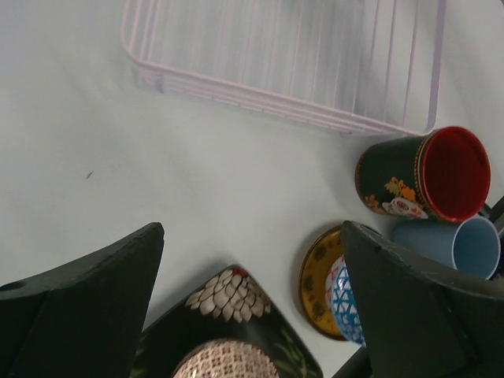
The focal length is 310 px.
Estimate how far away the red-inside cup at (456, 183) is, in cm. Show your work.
True span ≈ 10.3 cm
Endpoints: (456, 127), (456, 221)
Span in the image = 221 - 127 = 94 px
Depth = focal length * true span / span in the image = 310 * 10.3 / 94 = 34.0 cm
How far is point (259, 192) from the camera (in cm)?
37.1
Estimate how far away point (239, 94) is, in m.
0.366
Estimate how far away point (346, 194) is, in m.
0.410
